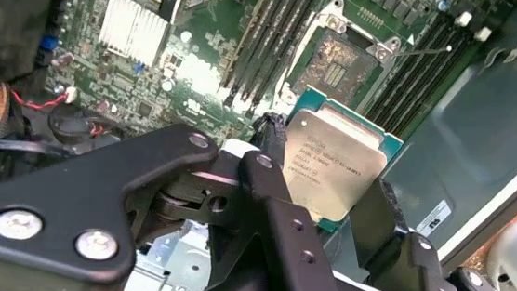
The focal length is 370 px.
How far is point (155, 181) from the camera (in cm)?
8.8
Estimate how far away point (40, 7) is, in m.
0.259
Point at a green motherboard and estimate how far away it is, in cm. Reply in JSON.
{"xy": [381, 43], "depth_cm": 29.7}
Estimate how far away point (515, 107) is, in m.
0.237
